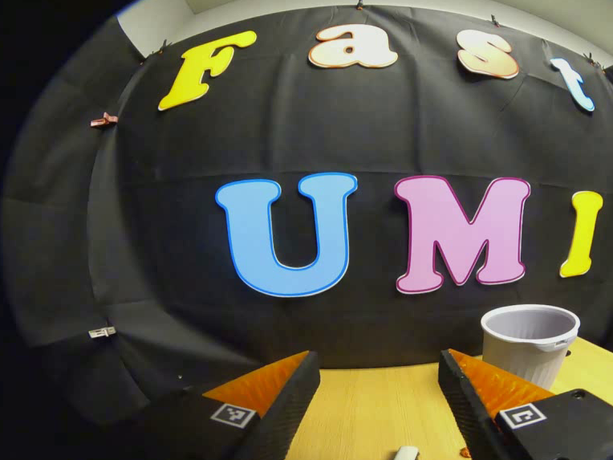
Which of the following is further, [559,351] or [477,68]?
[477,68]

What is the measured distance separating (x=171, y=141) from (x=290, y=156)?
0.36m

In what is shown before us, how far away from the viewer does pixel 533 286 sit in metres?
0.46

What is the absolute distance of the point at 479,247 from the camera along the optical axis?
1.610 ft

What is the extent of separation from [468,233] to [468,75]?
1.637ft

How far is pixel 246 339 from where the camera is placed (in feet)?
2.05

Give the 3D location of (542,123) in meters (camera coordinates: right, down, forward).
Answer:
(0.622, -0.363, 0.425)

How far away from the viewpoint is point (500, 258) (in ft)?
1.58

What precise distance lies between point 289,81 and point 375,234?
477mm

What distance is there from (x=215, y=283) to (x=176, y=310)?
0.598ft

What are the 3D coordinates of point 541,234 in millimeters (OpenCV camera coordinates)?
(590, 7, 453)

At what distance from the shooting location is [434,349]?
552mm

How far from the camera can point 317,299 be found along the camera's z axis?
58.6 centimetres

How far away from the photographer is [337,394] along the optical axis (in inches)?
20.97

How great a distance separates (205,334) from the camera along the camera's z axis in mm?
629

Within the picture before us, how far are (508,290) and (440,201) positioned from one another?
331mm

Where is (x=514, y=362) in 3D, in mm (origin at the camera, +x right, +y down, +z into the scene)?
(363, 287, 295)

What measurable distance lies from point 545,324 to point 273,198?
0.70 meters

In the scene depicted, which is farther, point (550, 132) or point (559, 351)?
point (550, 132)

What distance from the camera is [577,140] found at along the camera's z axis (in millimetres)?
390
